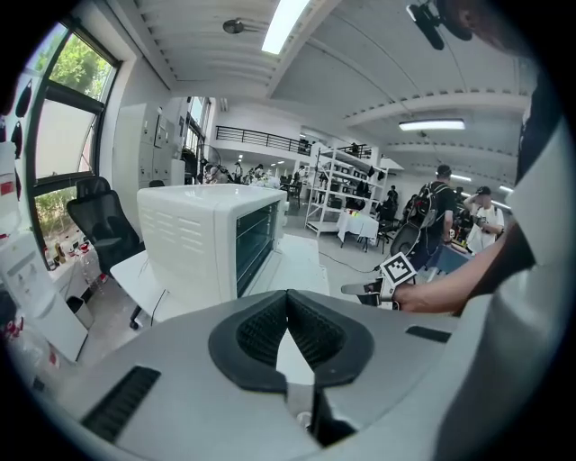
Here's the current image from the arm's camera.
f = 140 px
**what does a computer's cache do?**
it keeps often-used data close at hand so it can be fetched faster.

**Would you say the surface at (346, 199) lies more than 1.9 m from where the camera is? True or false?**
True

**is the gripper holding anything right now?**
no, there's nothing visible between its black fingers.

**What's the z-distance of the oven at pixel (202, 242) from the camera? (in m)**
0.18 m

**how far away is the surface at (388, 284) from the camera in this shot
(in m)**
0.25 m

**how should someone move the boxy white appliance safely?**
unplug it if needed, make sure it's cool, and lift it from underneath with both hands.

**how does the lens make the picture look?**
wide fisheye view with dark, rounded corners

